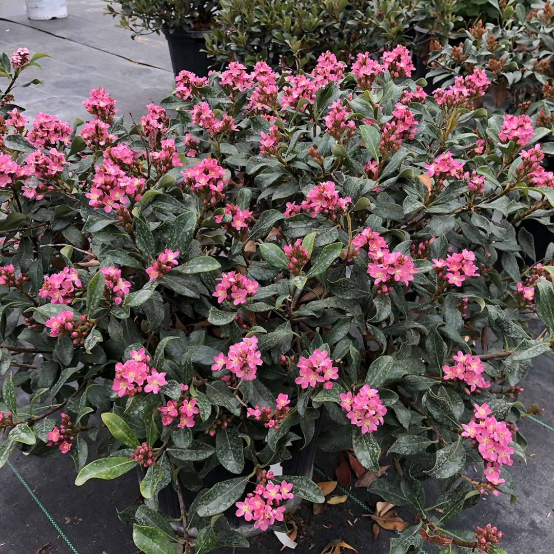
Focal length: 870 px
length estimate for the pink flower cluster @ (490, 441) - 0.09 metres
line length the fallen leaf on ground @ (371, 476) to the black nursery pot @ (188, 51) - 1.85 metres
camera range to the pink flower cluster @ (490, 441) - 0.99 metres
